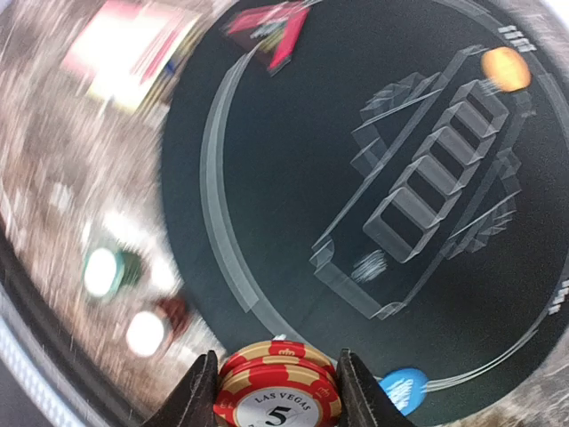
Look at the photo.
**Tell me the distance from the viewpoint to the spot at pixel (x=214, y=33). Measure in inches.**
9.6 in.

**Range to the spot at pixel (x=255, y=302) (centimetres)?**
22.7 cm.

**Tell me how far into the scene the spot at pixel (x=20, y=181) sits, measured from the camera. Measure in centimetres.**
24.4 cm.

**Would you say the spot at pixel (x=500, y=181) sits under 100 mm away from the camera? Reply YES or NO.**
NO.

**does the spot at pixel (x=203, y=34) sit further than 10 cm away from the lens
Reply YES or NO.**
YES.

